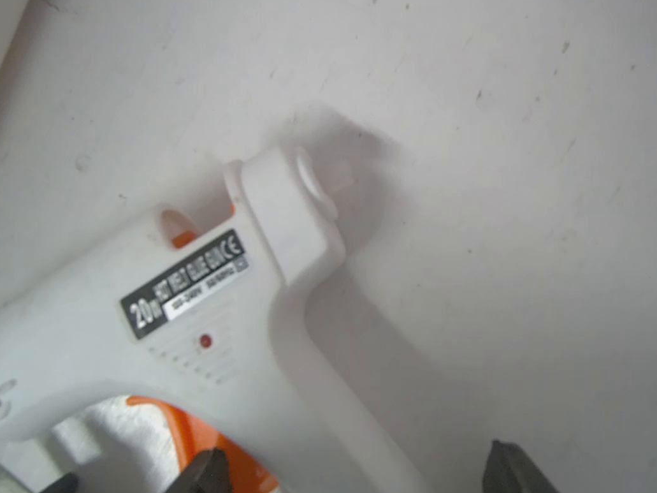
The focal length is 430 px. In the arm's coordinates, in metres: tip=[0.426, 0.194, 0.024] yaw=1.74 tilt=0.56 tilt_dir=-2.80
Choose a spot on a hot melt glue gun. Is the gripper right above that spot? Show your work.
Hot melt glue gun: pixel (152, 319)
Where the gripper would land: (332, 458)
Error right in the picture ≈ -0.035 m
Error up in the picture ≈ 0.029 m
Picture right, in the arm's axes = (cos(yaw), sin(yaw)) = (cos(1.74), sin(1.74)) = (-0.168, 0.986)
Picture up, in the arm's axes = (-sin(yaw), cos(yaw)) = (-0.986, -0.168)
Move = error right * picture right + error up * picture up = -0.035 * (-0.168, 0.986) + 0.029 * (-0.986, -0.168) = (-0.023, -0.039) m
New position = tip + move = (0.426, 0.194) + (-0.023, -0.039) = (0.403, 0.155) m
Length of the move = sqrt((-0.023)^2 + (-0.039)^2) = 0.045 m
Lined up (within 0.02 m)? 0.045 >= 0.02, so no
